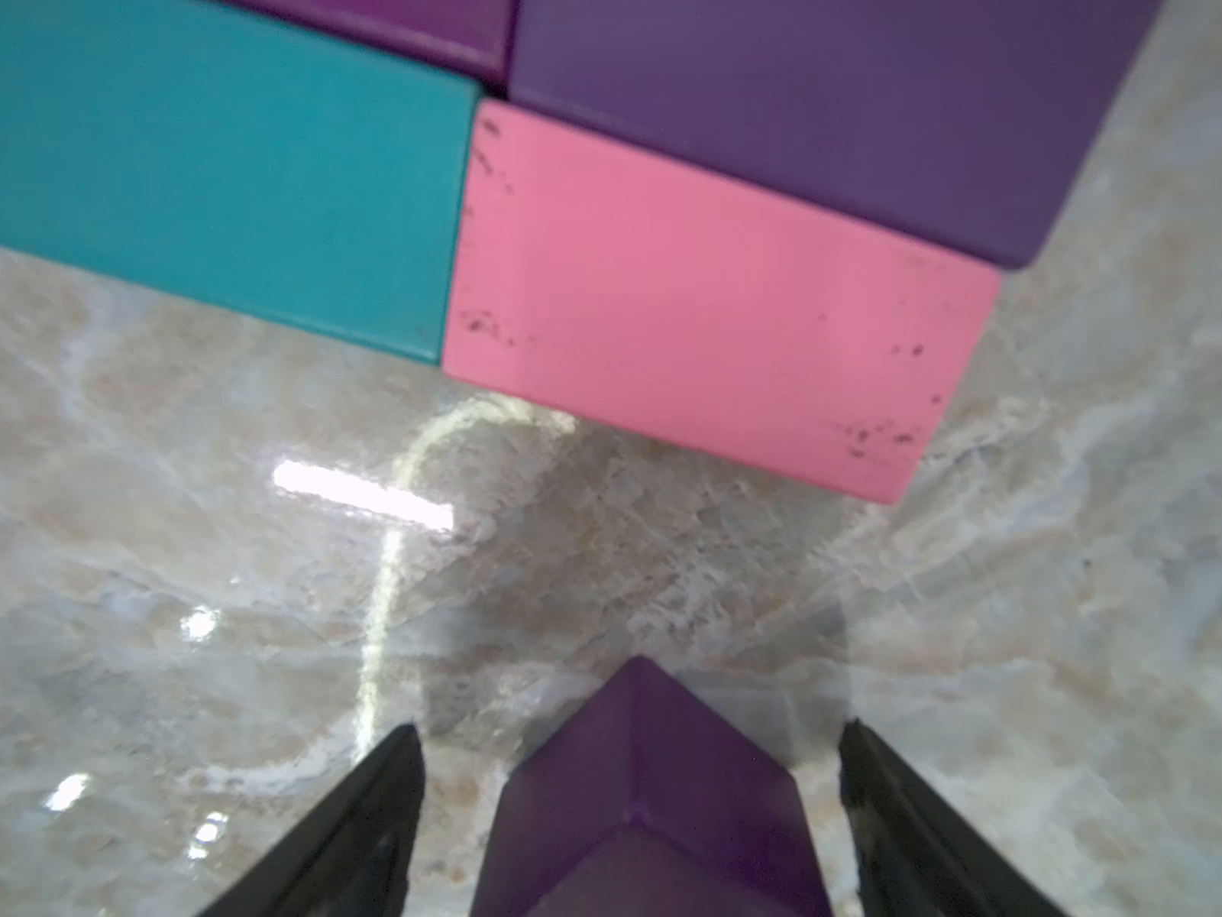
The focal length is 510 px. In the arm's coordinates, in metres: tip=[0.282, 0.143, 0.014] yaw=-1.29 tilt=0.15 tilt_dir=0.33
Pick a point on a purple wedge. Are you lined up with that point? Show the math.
Purple wedge: pixel (645, 801)
Spot straight below the gripper: (642, 751)
Gap right in the picture ≈ 0.000 m
Gap up in the picture ≈ 0.016 m (measured parallel to the ground, though from here the point appears below the landing spot)
Picture right, in the arm's axes = (cos(yaw), sin(yaw)) = (cos(-1.29), sin(-1.29)) = (0.277, -0.961)
Picture up, in the arm's axes = (-sin(yaw), cos(yaw)) = (0.961, 0.277)
Move = gap right · picture right + gap up · picture up = 0.000 · (0.277, -0.961) + 0.016 · (0.961, 0.277) = (0.015, 0.004) m
New position = tip + move = (0.282, 0.143) + (0.015, 0.004) = (0.297, 0.147) m
Length of the move = √(0.015² + 0.004²) = 0.016 m
Lined up (within 0.02 m)? 0.016 < 0.02, so yes
